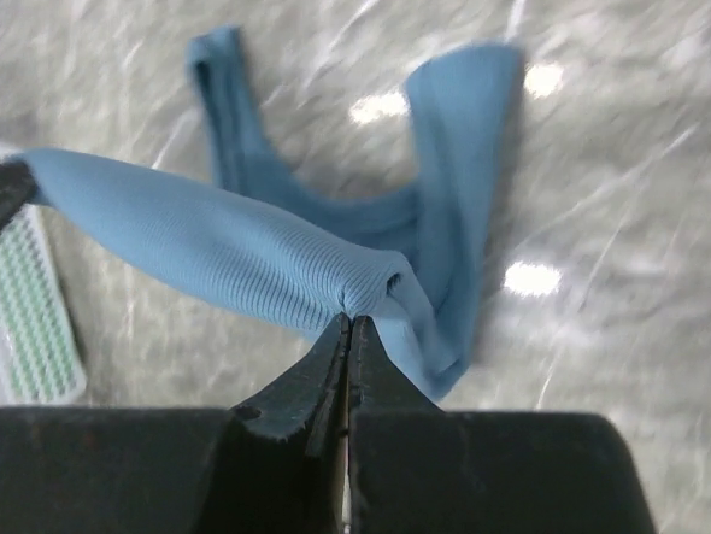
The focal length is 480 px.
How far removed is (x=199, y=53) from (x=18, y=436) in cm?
31.6

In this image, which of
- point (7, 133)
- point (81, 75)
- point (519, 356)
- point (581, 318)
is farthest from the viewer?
point (7, 133)

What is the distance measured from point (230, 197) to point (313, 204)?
3.75 inches

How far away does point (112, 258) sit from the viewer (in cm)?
45.0

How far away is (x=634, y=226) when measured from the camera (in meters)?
0.201

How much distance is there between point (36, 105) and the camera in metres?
0.456

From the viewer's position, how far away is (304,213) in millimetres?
292

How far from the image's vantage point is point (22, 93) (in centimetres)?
46.5

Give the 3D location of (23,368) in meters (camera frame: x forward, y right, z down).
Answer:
(0.471, -0.327, 0.100)

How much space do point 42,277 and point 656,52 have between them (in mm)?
552

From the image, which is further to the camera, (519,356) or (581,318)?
(519,356)

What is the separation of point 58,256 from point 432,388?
0.450m

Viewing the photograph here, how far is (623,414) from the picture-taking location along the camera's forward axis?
22.4 cm

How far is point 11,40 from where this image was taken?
1.475ft

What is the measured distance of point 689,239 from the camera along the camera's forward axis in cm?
19.1

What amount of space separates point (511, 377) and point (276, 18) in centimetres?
24.5

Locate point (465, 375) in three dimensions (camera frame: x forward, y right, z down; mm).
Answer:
(268, 63, 62)

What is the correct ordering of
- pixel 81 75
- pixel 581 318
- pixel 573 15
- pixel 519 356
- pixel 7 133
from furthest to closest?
1. pixel 7 133
2. pixel 81 75
3. pixel 519 356
4. pixel 581 318
5. pixel 573 15

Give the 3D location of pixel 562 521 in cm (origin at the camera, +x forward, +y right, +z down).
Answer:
(2.9, 1.3, 1.6)

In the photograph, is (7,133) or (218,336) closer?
(218,336)

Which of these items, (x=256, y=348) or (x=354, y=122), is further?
(x=256, y=348)

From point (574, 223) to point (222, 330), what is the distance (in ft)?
0.911

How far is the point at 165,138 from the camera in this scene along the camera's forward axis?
1.186 ft
